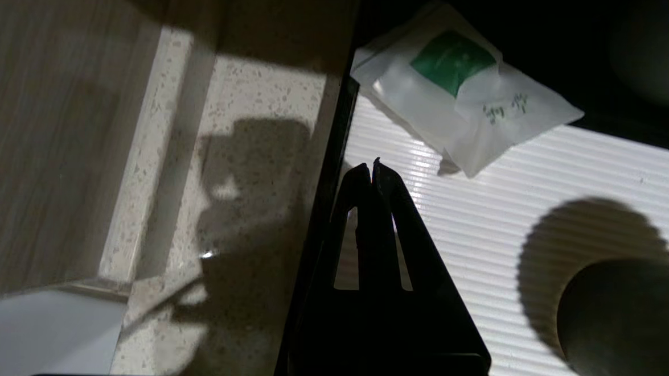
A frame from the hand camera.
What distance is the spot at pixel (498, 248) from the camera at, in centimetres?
20

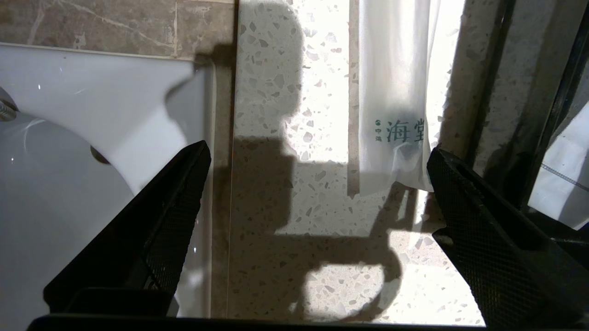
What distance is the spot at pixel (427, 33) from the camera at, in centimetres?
13

